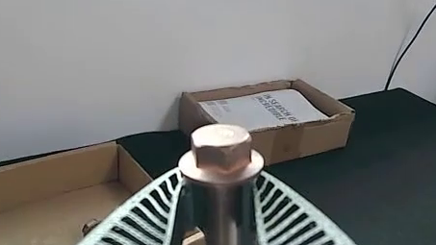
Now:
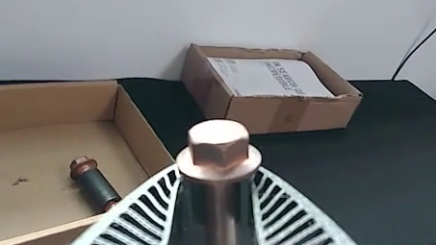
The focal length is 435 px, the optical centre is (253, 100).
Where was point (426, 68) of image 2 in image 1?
[417, 72]
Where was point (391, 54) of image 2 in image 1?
[378, 66]
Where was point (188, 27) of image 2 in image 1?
[175, 78]
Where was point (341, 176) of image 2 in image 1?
[348, 193]
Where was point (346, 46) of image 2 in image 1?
[333, 67]
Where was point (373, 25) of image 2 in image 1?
[354, 42]
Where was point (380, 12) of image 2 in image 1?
[358, 28]
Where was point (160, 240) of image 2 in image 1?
on the gripper
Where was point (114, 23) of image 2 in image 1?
[104, 87]
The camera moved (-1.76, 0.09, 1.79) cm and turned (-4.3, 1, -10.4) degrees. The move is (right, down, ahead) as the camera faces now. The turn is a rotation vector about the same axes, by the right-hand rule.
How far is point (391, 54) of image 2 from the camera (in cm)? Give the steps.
In image 1: (378, 66)
Lens distortion: small
Without the rotation = (378, 66) rotated by (4.3, -1, 10.4) degrees = (378, 56)
Disparity in x = 378 - 391 = -13 px
Pixels from centre = 378 - 253 = 125 px
Depth = (focal length * move right - pixels from centre * move ahead) / disparity = (435 * (-1.76) - 125 * 1.79) / (-13) = (-765.6 - 223.75) / (-13) = -989.35 / (-13) = 76.1 cm
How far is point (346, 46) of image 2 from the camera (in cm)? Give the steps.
In image 1: (333, 67)
Lens distortion: small
Without the rotation = (333, 67) rotated by (4.3, -1, 10.4) degrees = (333, 49)
Disparity in x = 333 - 346 = -13 px
Pixels from centre = 333 - 253 = 80 px
Depth = (focal length * move right - pixels from centre * move ahead) / disparity = (435 * (-1.76) - 80 * 1.79) / (-13) = (-765.6 - 143.2) / (-13) = -908.8 / (-13) = 69.9 cm
